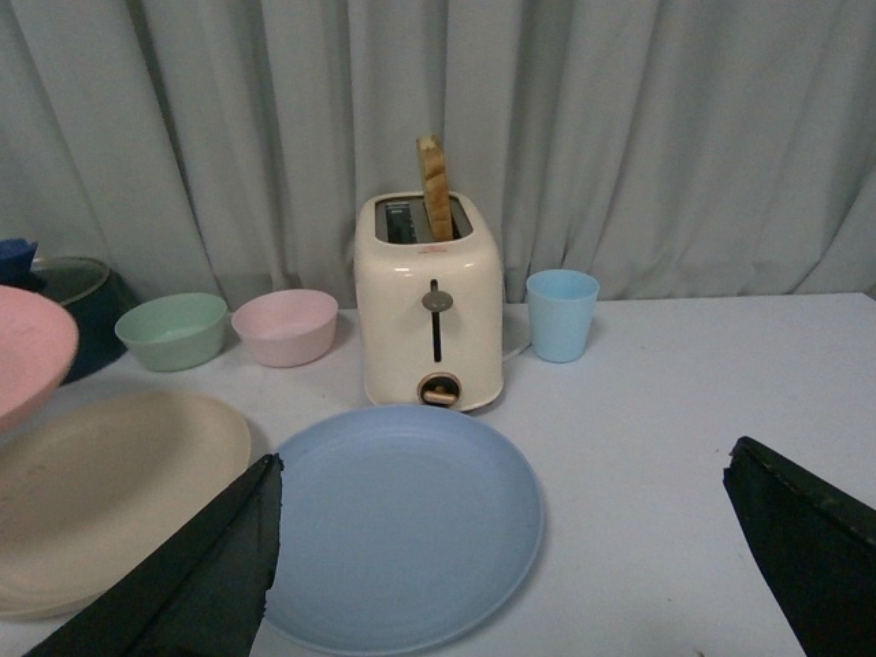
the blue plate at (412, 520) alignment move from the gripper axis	left: 28 mm / down: 255 mm
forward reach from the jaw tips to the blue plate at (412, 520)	208 mm
